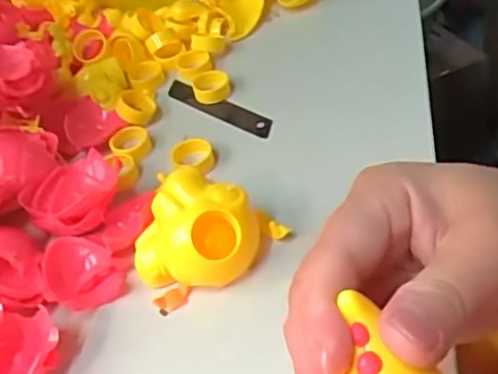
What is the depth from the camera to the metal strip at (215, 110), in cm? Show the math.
Edge pixels: (170, 86), (270, 130)
Physical size across the view ≈ 7.6 cm
Size in pixels = √((270 - 170)² + (130 - 86)²) = 109 px
Focal length ≈ 630 px
Distance from the camera = focal length × physical size / size in pixels = 630 × 7.6 / 109 = 43.9 cm
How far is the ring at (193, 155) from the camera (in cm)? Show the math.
Edge pixels: (170, 155), (216, 155)
Physical size across the view ≈ 2.8 cm
Size in pixels = 216 - 170 = 46 px
Distance from the camera = focal length × physical size / size in pixels = 630 × 2.8 / 46 = 38.3 cm
